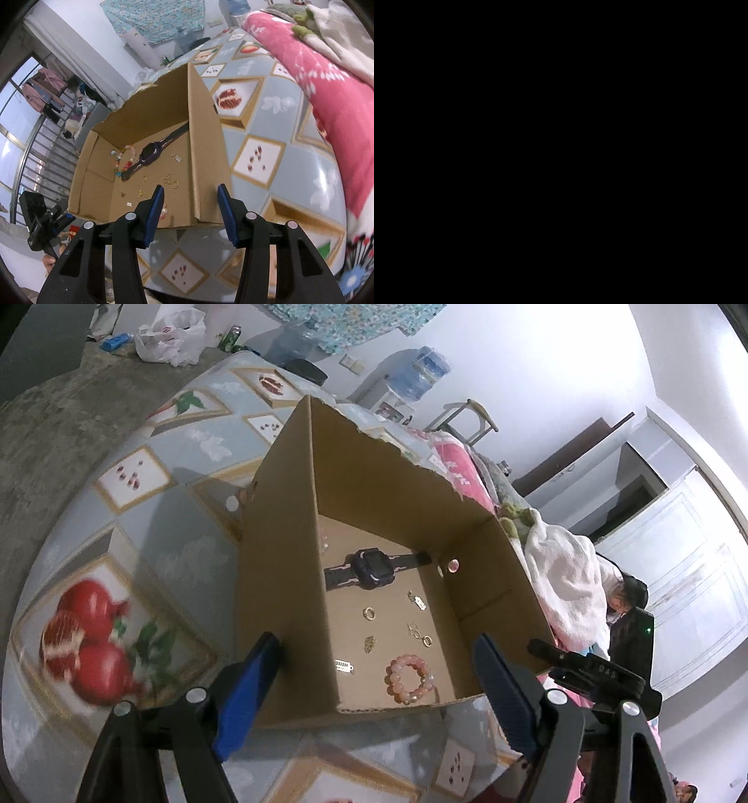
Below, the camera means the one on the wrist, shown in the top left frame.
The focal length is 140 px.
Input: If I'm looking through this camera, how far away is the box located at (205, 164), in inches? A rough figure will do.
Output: 5 in.
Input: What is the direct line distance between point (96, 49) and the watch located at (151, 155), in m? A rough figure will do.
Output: 1.74 m.
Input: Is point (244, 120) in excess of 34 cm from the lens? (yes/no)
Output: No.
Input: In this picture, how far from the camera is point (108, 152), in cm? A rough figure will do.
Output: 34 cm.
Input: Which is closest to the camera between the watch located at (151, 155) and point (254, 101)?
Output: Point (254, 101).
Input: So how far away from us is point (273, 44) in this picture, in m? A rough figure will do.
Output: 0.26 m.
